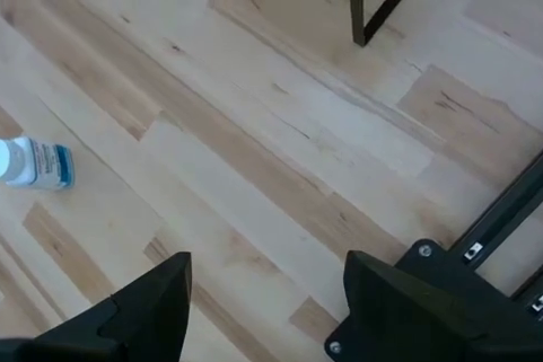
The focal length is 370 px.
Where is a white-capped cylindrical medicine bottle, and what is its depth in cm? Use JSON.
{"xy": [26, 162], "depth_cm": 36.3}
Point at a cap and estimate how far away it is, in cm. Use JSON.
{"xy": [1, 156], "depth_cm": 34.8}
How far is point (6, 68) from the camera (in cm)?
46.3
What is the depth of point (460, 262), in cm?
26.9
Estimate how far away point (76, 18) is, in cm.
42.8
